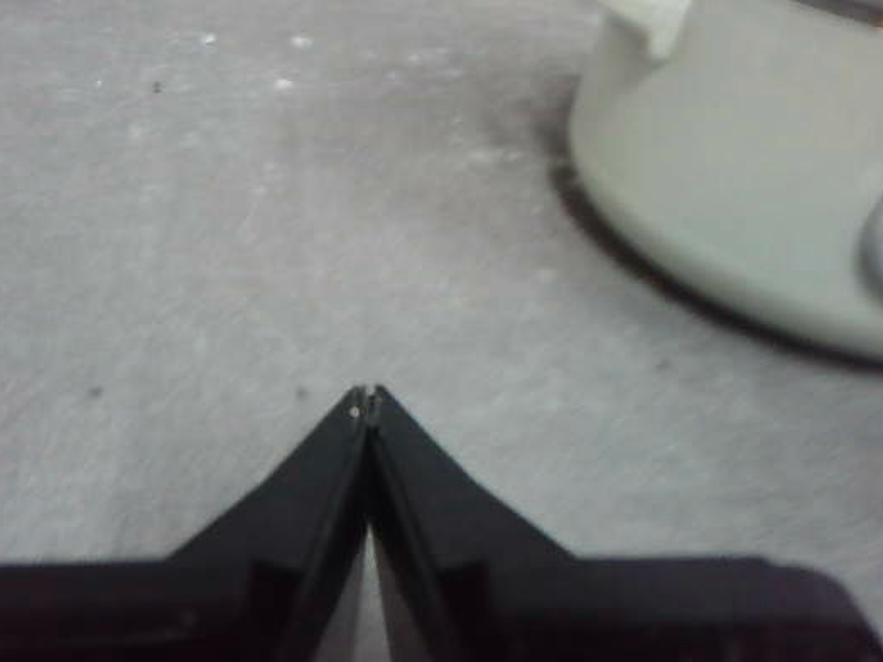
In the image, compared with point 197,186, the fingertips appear lower.
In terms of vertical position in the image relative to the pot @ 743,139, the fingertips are further down.
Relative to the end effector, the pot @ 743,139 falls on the right.
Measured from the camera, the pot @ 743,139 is 11.3 inches away.
